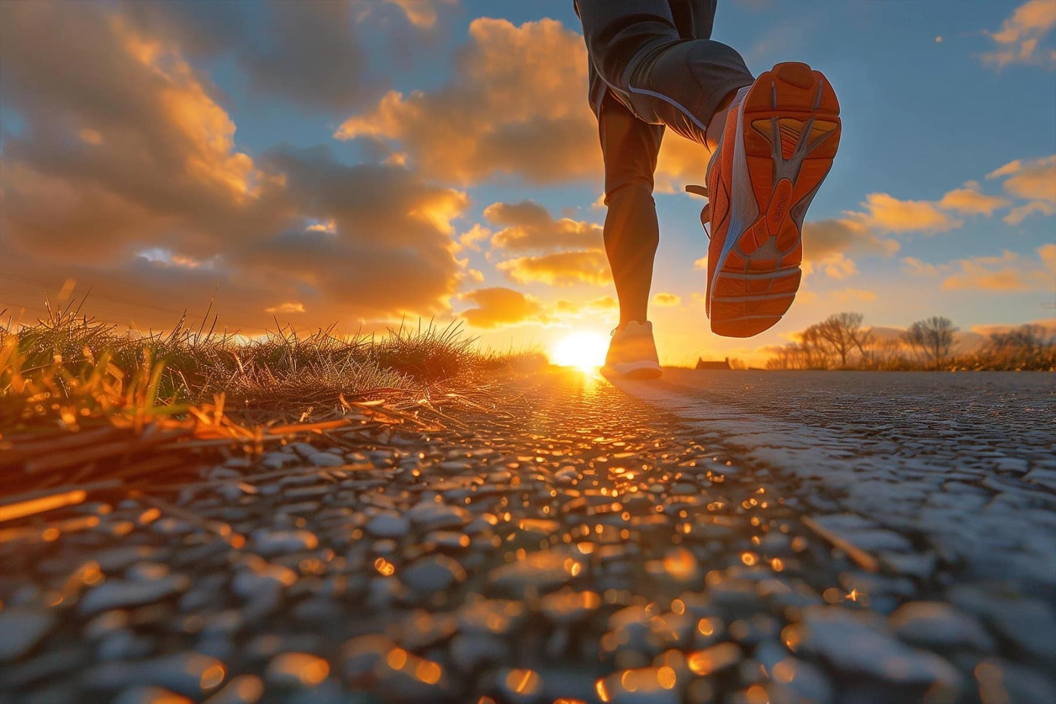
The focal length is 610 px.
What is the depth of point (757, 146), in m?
0.594
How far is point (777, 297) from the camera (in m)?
0.725
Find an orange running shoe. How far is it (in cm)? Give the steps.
Location: (765, 195)
Edge pixels: (733, 337), (796, 64)
Size in pixels = √((796 - 733)² + (337 - 64)²) = 280 px
Actual size ≈ 29.0 cm
Distance from the camera = focal length · actual size / size in pixels = 610 · 29.0 / 280 = 63.2 cm
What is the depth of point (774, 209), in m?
0.640
